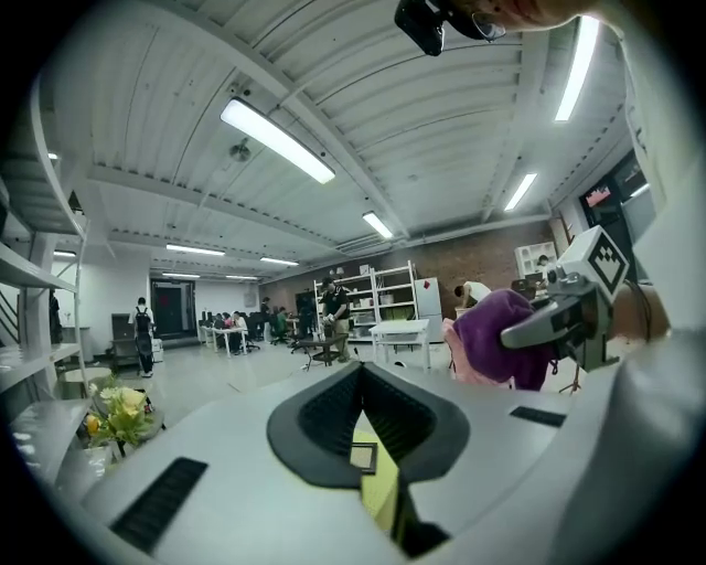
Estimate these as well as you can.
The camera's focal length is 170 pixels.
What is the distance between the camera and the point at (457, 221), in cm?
378.1 centimeters
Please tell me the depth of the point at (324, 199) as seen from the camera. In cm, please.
255.5 centimeters
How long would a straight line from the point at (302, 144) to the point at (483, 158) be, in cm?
238.9 centimeters
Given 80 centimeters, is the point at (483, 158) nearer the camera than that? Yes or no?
No
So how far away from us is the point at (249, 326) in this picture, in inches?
182.8 inches
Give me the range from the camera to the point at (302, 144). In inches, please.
45.7 inches
